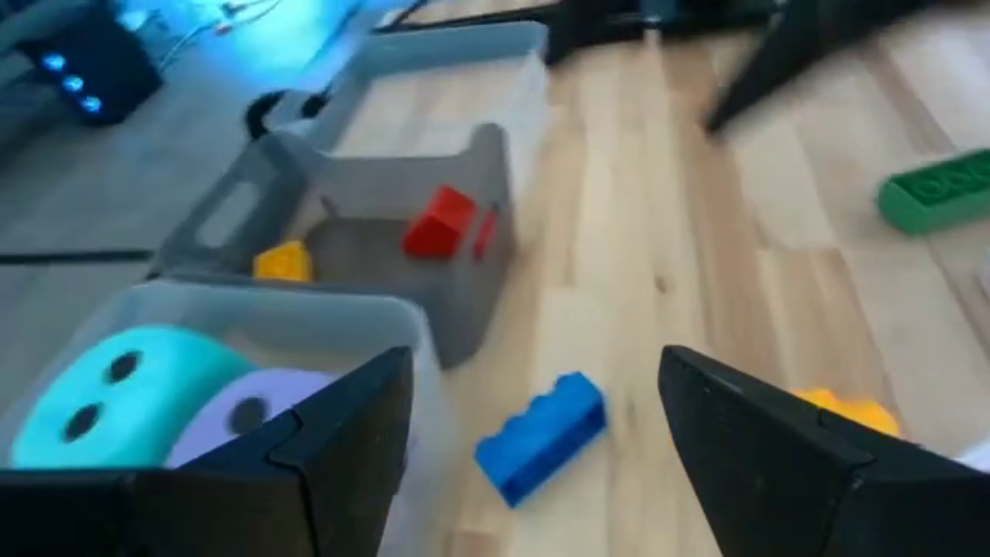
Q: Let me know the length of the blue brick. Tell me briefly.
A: around 64 mm
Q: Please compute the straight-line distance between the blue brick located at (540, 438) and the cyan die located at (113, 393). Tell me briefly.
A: I get 191 mm.
